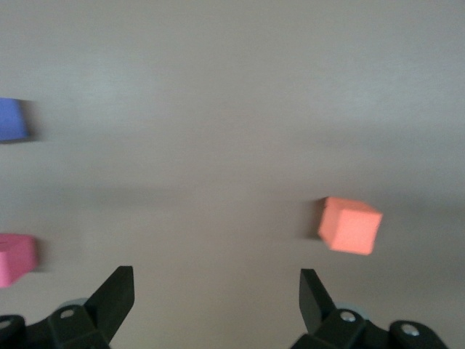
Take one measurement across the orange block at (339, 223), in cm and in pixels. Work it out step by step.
Actual size ≈ 7.9 cm
Edges: (321, 219), (375, 232)
Apparent size = √((375 − 321)² + (232 − 219)²) = 56 px
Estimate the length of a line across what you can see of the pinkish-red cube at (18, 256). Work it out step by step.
Actual size ≈ 6.9 cm
Edges: (18, 234), (18, 278)
Apparent size = 278 − 234 = 44 px
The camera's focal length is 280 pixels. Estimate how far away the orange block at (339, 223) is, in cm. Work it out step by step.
Depth = focal length × actual size / apparent size = 280 × 7.9 / 56 = 39.5 cm
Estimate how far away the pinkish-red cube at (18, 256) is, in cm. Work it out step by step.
Depth = focal length × actual size / apparent size = 280 × 6.9 / 44 = 43.9 cm
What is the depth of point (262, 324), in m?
0.503
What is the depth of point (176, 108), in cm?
41.9
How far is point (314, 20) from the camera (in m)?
0.391
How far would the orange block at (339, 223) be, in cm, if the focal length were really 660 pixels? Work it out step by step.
Depth = focal length × actual size / apparent size = 660 × 7.9 / 56 = 93.1 cm
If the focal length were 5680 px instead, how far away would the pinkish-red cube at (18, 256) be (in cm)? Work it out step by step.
Depth = focal length × actual size / apparent size = 5680 × 6.9 / 44 = 890.7 cm
